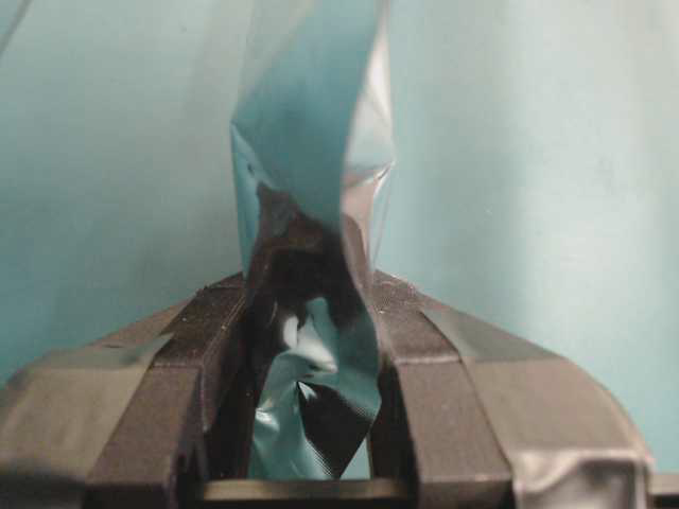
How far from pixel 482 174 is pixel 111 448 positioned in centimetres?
14.9

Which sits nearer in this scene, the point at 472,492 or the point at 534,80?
the point at 472,492

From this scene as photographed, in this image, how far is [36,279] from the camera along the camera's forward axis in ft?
0.589

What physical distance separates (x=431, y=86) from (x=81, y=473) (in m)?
0.161

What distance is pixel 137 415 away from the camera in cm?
7.4

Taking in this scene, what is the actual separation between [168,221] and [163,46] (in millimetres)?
58

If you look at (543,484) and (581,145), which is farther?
(581,145)

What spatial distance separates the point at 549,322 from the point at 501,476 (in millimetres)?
125

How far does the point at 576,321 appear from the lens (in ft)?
0.597

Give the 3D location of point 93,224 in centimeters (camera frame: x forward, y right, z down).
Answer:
(18.5, -6.4, -0.7)

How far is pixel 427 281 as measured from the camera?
185 mm

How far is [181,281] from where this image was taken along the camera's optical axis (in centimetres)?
18.1

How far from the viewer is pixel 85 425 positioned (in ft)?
0.235

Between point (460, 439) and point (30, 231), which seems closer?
point (460, 439)

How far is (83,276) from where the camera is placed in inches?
7.09

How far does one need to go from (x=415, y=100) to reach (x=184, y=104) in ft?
0.225

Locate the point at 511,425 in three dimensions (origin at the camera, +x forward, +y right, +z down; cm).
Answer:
(7.1, 2.0, 1.9)

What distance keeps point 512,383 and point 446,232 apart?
114 mm

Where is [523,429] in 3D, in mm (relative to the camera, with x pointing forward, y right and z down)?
(71, 21, 19)

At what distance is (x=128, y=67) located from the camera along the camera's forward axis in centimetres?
20.4

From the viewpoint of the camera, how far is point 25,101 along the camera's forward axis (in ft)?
0.647
